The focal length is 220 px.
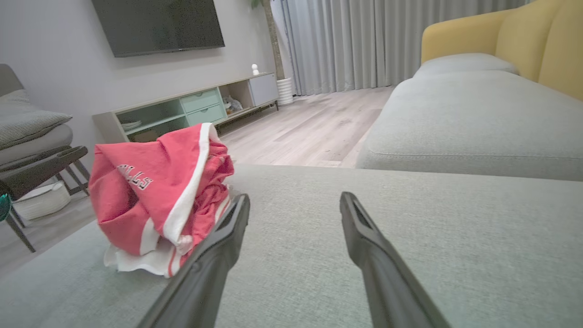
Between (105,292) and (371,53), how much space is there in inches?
143.80

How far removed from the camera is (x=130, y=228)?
0.24m

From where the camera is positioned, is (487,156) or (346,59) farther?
(346,59)

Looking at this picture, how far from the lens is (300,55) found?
354.7 cm

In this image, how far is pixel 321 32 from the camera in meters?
3.25

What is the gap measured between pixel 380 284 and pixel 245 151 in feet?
5.74

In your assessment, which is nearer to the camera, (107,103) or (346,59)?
(107,103)

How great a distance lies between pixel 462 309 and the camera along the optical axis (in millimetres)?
151

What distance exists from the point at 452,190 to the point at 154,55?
2478mm

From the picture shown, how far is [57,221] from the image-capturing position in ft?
4.58

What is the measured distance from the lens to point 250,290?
7.92 inches

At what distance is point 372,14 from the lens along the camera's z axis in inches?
112.37

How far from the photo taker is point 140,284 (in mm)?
242

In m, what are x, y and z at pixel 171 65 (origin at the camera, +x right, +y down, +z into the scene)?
(-1.132, -1.099, 2.093)

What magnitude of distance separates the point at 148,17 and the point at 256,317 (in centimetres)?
250.6

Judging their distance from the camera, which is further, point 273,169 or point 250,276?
point 273,169

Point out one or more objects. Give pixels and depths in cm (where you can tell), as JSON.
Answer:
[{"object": "chair", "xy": [36, 154]}, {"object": "TV cabinet", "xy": [191, 107], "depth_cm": 201.7}, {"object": "garment", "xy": [159, 196], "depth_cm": 26.0}]

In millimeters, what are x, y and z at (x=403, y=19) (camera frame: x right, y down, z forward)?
(1392, -2025, 2735)
